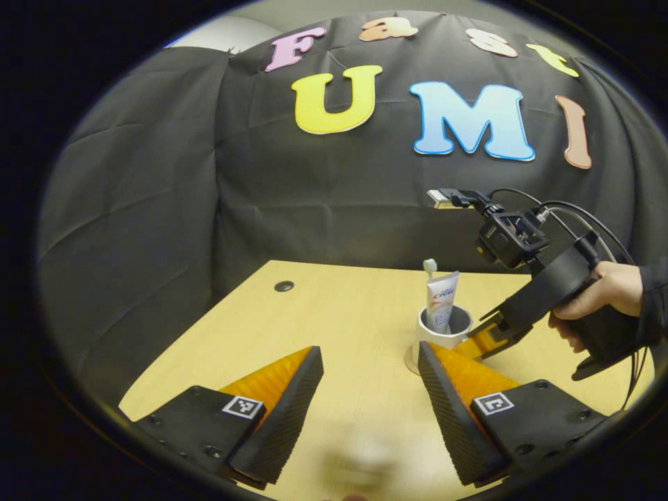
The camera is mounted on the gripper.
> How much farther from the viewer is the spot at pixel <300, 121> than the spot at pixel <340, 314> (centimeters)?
The spot at pixel <300, 121> is farther by 16.0 cm.
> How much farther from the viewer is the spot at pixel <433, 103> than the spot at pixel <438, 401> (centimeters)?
The spot at pixel <433, 103> is farther by 42.7 cm.
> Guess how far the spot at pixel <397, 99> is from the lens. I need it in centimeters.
54.5 cm from the camera.
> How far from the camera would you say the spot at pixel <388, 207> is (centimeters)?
About 69.4 cm from the camera.
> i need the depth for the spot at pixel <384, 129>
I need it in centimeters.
Its depth is about 60.1 cm.
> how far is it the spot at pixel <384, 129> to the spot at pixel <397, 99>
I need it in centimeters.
Best guess: 14.0 cm.
